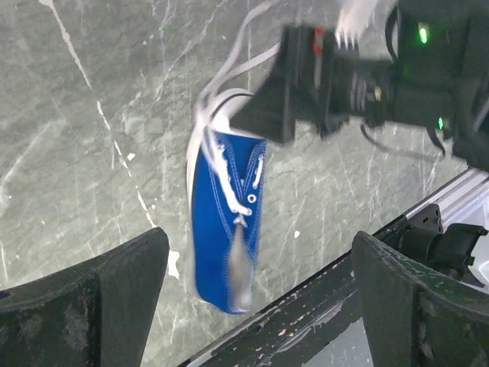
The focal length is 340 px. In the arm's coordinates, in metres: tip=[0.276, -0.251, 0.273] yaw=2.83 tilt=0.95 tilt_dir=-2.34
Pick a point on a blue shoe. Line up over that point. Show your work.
Blue shoe: at (225, 172)
Going straight down, the gripper lands at: (141, 191)
Gap right in the image: about 0.080 m
Gap up in the image: about 0.023 m
Image right, in the arm's axes = (cos(yaw), sin(yaw)) = (cos(2.83), sin(2.83)) = (-0.952, 0.307)
Image up, in the arm's axes = (-sin(yaw), cos(yaw)) = (-0.307, -0.952)
Move = gap right * image right + gap up * image up = 0.080 * (-0.952, 0.307) + 0.023 * (-0.307, -0.952) = (-0.083, 0.003) m
Target = tip + move = (0.276, -0.251) + (-0.083, 0.003) = (0.193, -0.248) m
Length of the move = sqrt((-0.083)^2 + 0.003^2) = 0.083 m
Lined up before moving (within 0.02 m)? 0.083 >= 0.02, so no
